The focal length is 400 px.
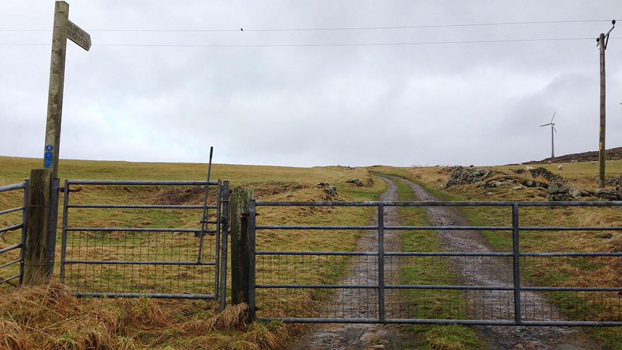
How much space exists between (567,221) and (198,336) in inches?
616

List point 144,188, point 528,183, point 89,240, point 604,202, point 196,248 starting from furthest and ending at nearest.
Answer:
point 144,188 > point 528,183 > point 89,240 > point 196,248 > point 604,202

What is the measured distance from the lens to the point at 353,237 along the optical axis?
14.3m

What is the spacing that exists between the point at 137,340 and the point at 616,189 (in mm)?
28932

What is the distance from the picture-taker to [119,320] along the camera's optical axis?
226 inches

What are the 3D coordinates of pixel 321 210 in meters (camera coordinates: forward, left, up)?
(20.70, -0.55, -1.82)

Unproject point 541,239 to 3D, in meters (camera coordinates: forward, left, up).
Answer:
(13.41, -7.67, -2.15)

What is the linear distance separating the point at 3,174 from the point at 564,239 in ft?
146

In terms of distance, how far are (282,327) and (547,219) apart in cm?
1510

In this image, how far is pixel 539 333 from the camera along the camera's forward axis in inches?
236

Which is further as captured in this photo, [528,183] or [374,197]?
[374,197]

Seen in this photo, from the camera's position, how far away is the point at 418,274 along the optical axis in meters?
9.34

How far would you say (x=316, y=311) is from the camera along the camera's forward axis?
6.87m

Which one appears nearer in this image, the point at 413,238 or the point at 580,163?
the point at 413,238

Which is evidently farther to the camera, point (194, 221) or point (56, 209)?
point (194, 221)

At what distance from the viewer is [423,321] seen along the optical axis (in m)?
5.84

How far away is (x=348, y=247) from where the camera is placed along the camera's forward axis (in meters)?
12.4

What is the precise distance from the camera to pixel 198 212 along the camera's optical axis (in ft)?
76.9

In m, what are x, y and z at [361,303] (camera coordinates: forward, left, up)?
(7.42, -0.93, -2.37)

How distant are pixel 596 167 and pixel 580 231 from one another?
161ft

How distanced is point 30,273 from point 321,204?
16.7 ft

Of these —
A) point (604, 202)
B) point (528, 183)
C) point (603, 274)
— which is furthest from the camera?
point (528, 183)

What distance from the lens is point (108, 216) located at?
20.8m
